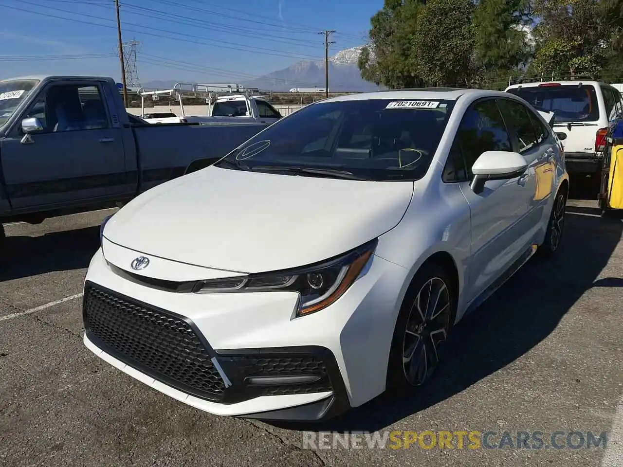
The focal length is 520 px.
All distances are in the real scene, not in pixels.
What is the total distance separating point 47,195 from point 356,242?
13.8 ft

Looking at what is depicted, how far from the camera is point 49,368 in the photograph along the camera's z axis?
3.26 metres

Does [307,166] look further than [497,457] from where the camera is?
Yes

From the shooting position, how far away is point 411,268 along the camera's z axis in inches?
97.7

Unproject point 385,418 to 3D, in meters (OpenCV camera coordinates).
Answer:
(0.38, 0.95, 2.68)

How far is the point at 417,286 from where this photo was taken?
2.58 meters

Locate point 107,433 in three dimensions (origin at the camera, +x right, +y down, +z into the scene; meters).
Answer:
(-1.01, 1.00, 2.60)

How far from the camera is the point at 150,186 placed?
6207 millimetres

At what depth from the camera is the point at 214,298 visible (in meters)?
2.23

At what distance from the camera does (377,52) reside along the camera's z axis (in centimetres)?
5272

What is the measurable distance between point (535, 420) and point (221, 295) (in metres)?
1.71

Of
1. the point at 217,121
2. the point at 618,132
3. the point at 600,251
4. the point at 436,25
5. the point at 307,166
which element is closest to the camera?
the point at 307,166

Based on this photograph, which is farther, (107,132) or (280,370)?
(107,132)

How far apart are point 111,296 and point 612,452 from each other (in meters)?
2.46

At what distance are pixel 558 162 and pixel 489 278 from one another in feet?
6.84

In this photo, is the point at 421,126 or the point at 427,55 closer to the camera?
the point at 421,126

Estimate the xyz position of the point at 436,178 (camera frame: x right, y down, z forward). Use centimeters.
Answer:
(71, -31, 297)

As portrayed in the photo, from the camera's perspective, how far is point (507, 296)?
429cm

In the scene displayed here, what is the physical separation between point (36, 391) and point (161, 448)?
3.37 ft

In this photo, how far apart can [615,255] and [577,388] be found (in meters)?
2.93

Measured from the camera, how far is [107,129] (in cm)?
588

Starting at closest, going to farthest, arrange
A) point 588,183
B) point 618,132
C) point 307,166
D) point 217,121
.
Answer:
point 307,166 < point 618,132 < point 588,183 < point 217,121

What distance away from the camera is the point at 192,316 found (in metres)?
2.21
